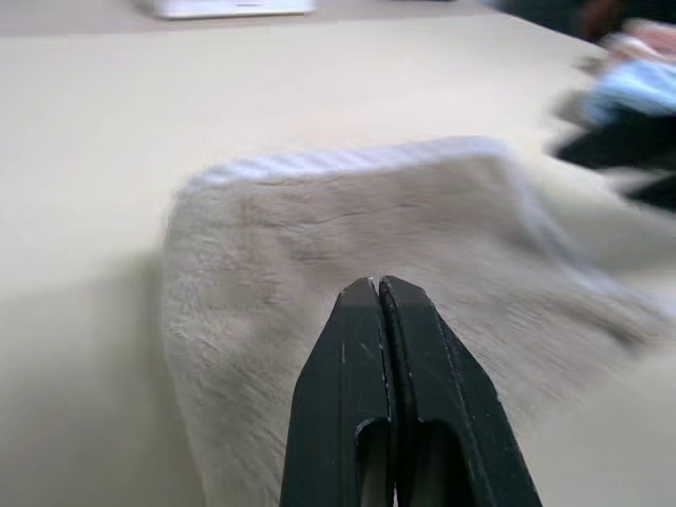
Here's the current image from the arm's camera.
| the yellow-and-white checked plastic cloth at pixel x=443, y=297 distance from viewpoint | not in frame |
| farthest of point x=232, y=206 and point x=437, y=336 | point x=232, y=206 |
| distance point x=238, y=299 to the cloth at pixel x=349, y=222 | 0.05 meters |
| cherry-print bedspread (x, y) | not visible |
